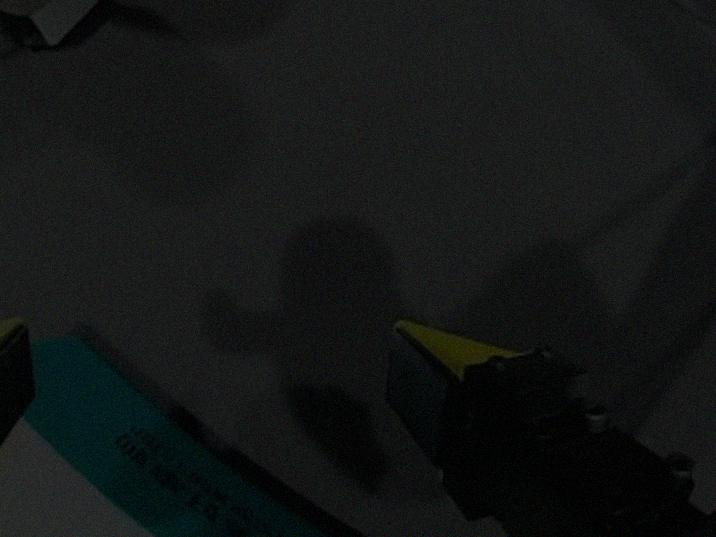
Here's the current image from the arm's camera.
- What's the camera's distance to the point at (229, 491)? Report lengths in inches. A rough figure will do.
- 11 in
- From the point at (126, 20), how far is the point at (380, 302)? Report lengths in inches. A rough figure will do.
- 11 in
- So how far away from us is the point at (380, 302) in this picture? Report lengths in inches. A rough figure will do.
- 13 in
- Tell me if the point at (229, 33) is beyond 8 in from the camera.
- Yes
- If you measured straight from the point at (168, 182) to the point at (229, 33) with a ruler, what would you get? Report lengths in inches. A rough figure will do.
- 5 in
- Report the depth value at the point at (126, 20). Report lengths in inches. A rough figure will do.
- 13 in
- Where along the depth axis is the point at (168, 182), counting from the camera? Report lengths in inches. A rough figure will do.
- 13 in
